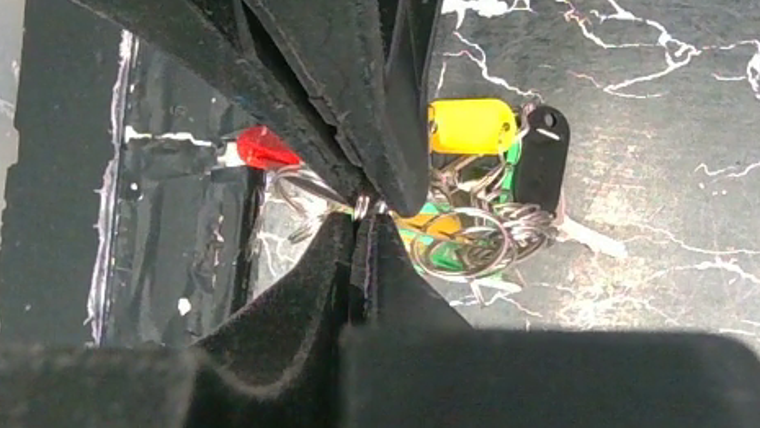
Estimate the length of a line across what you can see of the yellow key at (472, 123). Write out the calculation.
True size ≈ 2.3 cm
Endpoints: (472, 100), (472, 154)
Size in pixels = 154 − 100 = 54 px
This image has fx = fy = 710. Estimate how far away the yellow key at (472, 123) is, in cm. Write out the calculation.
Distance from the camera = focal length × true size / size in pixels = 710 × 2.3 / 54 = 30.2 cm
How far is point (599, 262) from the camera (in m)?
0.30
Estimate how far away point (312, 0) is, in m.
0.10
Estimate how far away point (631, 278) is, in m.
0.30
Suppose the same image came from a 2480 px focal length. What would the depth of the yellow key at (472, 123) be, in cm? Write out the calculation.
Distance from the camera = focal length × true size / size in pixels = 2480 × 2.3 / 54 = 105.6 cm
